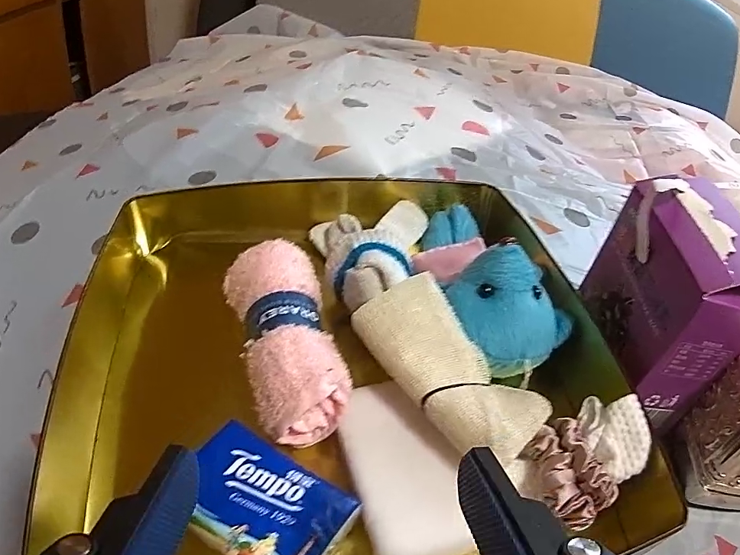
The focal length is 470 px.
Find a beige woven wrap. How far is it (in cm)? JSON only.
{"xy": [425, 350], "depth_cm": 21.6}
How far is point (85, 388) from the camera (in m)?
0.222
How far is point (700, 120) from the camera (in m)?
0.617
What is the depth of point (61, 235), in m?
0.361
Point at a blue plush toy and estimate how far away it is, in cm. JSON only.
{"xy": [506, 305], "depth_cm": 23.2}
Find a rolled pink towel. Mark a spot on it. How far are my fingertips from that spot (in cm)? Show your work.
Where the fingertips would meet: at (325, 449), depth ≈ 13.1 cm
Rolled pink towel: at (288, 344), depth ≈ 22.2 cm
Forward = object depth − fingertip depth = 22.2 − 13.1 = 9.1 cm
Right of the fingertips ≈ -1.7 cm
Down from the fingertips ≈ -2.6 cm
Total distance = √(forward² + right² + down²) = √(9.1² + (-1.7)² + (-2.6)²) = 9.6 cm
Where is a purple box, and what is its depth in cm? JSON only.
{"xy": [690, 282], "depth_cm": 17.3}
